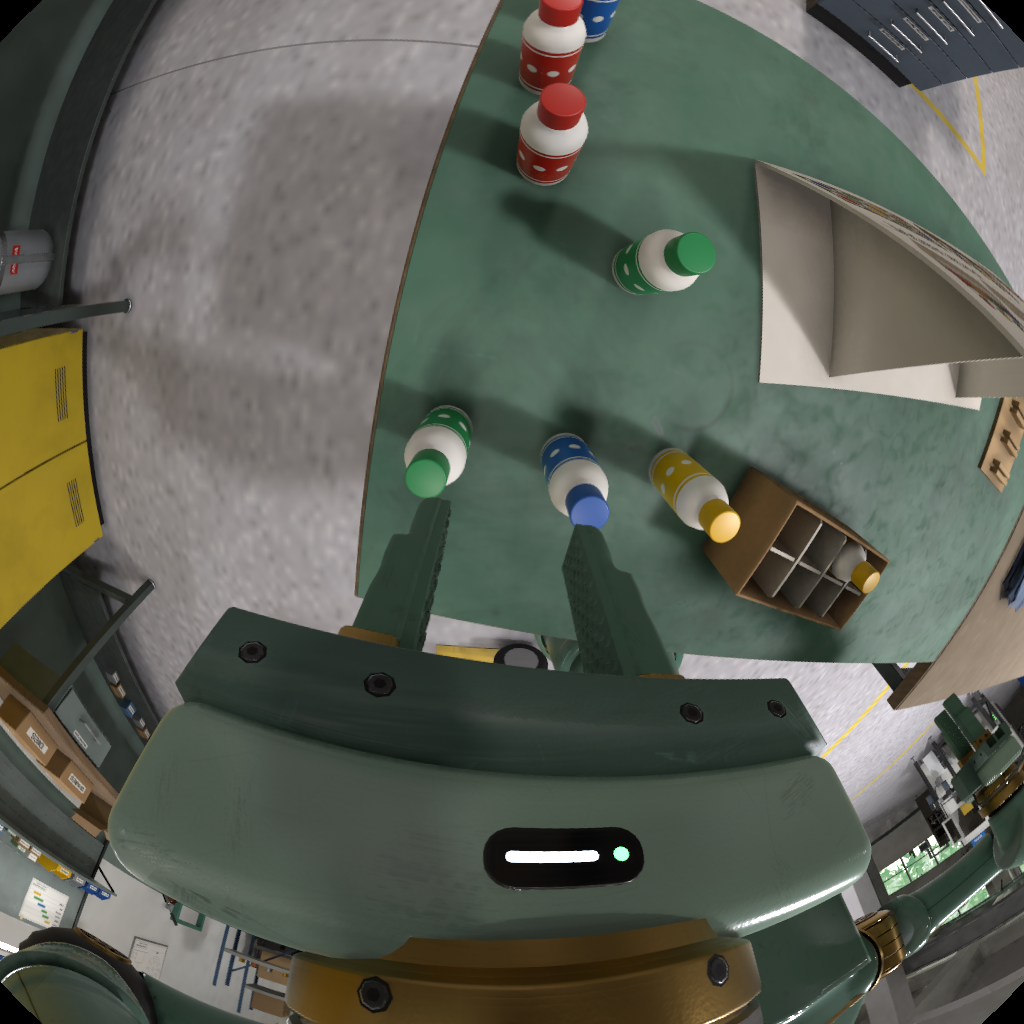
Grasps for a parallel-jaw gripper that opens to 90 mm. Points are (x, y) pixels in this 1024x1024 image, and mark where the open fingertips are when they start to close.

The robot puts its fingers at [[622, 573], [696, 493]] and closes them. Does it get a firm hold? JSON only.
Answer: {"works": false, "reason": "finger_hits_object"}

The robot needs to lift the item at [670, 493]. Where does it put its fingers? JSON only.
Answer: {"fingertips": [[677, 535], [729, 471]]}

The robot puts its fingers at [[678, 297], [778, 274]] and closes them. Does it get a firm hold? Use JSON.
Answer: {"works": false, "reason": "slips"}

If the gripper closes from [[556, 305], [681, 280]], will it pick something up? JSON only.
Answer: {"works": false, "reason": "finger_hits_object"}

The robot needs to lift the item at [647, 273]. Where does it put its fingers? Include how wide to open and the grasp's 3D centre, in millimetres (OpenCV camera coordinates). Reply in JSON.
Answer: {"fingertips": [[648, 215], [684, 307]], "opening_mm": 58, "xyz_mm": [88, -141, 196]}

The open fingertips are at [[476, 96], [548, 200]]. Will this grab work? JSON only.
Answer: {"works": false, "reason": "slips"}

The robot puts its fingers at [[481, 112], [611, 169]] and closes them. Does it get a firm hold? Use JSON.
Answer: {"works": true}

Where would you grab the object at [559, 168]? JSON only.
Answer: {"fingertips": [[515, 78], [593, 178]]}

